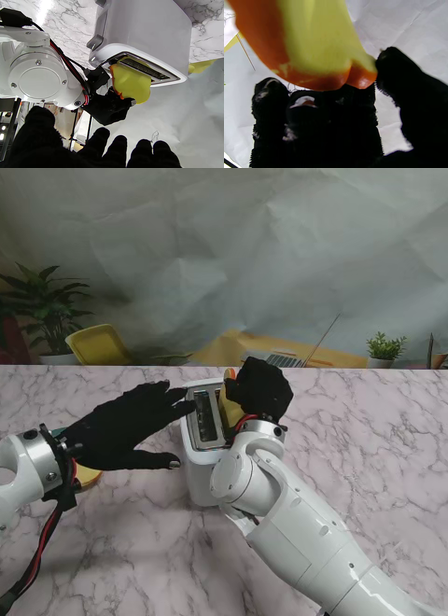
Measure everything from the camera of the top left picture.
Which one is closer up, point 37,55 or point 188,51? Point 37,55.
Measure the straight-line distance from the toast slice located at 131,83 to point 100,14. 0.171 meters.
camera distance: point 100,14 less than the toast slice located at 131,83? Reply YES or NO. YES.
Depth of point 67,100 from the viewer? 0.227 meters.
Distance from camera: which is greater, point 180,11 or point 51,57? Point 180,11.
